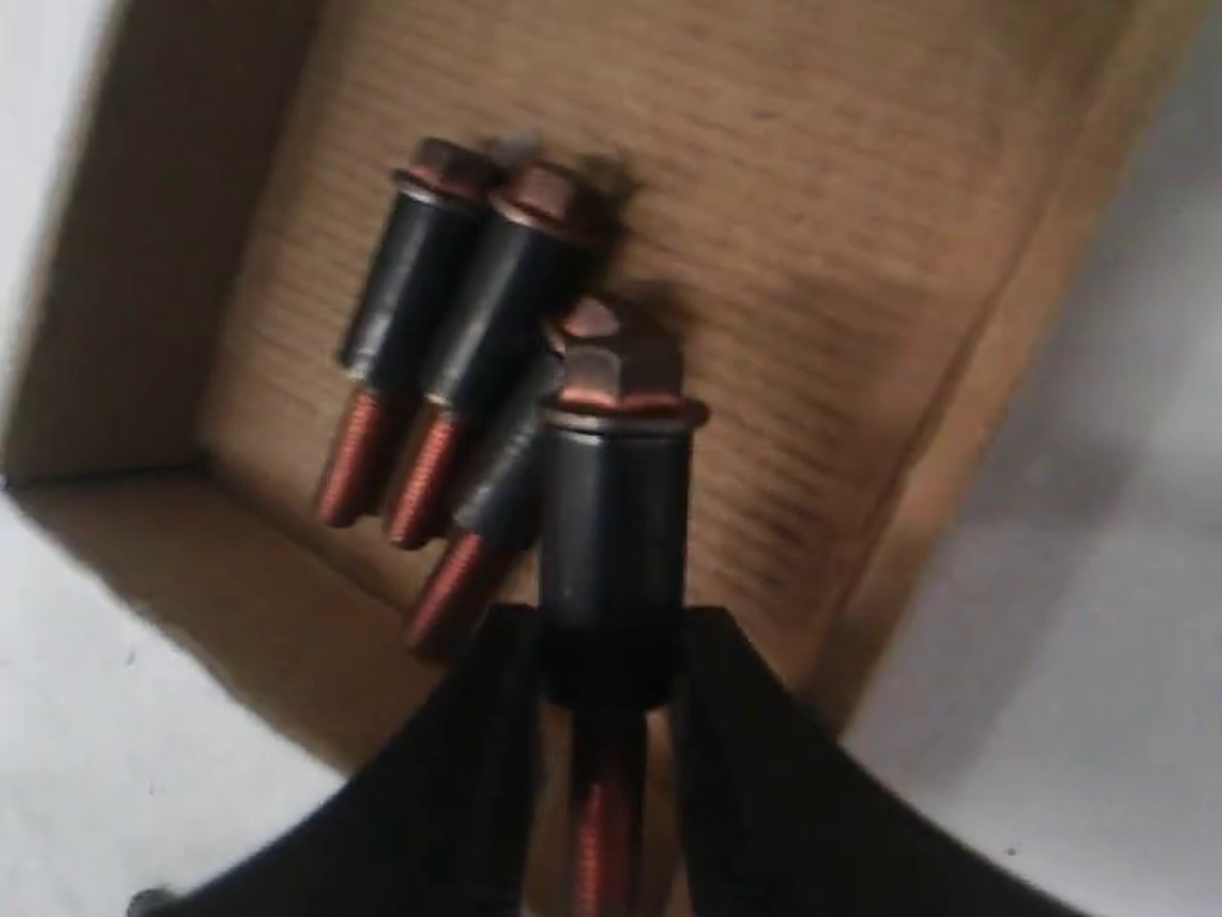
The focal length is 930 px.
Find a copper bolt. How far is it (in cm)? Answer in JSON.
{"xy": [363, 453], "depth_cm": 17.4}
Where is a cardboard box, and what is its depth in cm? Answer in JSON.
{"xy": [881, 176], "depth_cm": 14.2}
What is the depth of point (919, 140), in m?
0.139
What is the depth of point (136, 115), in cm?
16.8
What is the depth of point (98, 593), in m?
0.228
